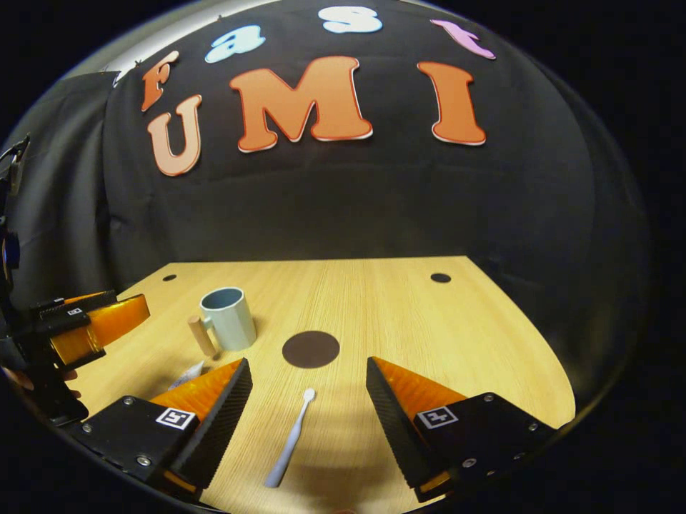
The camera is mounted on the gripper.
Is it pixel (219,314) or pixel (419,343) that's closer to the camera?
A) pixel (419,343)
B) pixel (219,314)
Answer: B)
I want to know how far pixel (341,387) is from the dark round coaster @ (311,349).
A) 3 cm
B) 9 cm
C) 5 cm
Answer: B)
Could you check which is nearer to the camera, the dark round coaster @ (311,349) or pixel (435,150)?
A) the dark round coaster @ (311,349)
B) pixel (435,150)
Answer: A)
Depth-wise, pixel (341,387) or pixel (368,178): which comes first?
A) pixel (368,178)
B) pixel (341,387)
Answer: B)
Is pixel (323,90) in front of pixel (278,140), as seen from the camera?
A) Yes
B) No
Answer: A)
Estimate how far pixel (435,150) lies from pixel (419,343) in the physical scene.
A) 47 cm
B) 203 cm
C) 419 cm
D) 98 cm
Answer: A)
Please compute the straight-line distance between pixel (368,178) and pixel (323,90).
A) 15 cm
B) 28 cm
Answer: B)
